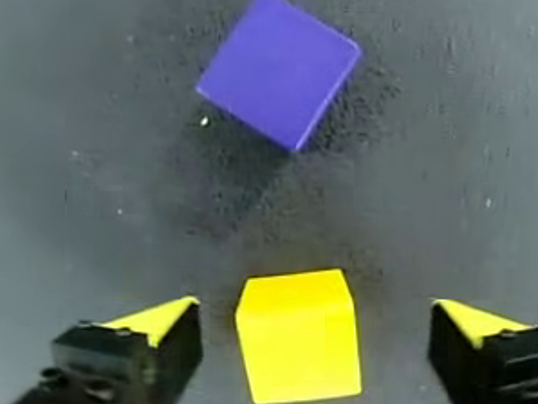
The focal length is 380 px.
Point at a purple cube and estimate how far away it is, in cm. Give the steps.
Position in the image: (280, 71)
Endpoints: (244, 123), (313, 15)
Apparent span = sqrt((313 - 244)^2 + (123 - 15)^2) = 128 px
Physical span ≈ 3.1 cm
Depth = focal length * physical span / apparent span = 380 * 3.1 / 128 = 9.2 cm
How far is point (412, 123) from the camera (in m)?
0.121
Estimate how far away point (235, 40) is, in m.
0.088
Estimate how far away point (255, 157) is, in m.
0.119
